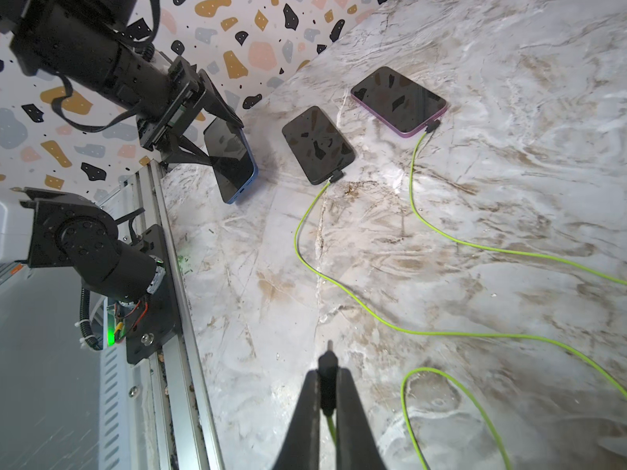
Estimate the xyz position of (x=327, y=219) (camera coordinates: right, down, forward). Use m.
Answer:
(0.018, -0.018, 0.319)

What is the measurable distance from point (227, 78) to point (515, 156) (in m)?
0.549

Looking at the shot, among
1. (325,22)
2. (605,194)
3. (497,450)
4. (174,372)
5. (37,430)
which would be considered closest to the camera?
(497,450)

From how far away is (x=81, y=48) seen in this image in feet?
0.831

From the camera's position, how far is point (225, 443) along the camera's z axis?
0.794 ft

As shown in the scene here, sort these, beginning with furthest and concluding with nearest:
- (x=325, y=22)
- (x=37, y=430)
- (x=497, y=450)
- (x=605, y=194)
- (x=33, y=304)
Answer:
(x=325, y=22), (x=33, y=304), (x=37, y=430), (x=605, y=194), (x=497, y=450)

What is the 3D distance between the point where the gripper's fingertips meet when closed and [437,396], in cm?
14.7

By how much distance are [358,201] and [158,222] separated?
13.72 inches

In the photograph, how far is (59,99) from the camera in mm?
446

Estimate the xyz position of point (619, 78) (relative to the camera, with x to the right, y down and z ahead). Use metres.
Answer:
(0.321, -0.153, 0.256)

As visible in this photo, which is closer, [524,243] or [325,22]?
[524,243]

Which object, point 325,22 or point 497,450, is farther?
point 325,22

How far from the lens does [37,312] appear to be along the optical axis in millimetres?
464

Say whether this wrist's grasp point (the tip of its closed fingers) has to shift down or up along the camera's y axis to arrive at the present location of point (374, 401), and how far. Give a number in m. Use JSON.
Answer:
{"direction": "down", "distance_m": 0.075}

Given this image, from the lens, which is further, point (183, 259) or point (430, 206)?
point (183, 259)

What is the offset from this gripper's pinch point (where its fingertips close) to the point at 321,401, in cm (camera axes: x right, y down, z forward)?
(-0.3, 0.5, -0.2)

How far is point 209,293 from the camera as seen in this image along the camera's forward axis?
33.8 cm

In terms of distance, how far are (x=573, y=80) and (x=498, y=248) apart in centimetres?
22.0

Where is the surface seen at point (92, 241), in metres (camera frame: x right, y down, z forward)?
(-0.232, 0.006, 0.293)

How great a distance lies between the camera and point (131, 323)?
34.8cm

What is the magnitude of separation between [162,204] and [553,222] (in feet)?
1.805

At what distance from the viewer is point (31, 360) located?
40.7cm

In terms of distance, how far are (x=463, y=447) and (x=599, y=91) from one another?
35.1cm

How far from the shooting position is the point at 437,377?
0.200 m

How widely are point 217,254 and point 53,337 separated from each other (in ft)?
0.926

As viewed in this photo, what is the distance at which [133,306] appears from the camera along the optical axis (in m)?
0.358

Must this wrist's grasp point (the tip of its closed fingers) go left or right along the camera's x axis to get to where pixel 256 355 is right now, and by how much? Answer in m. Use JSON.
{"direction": "left", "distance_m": 0.063}
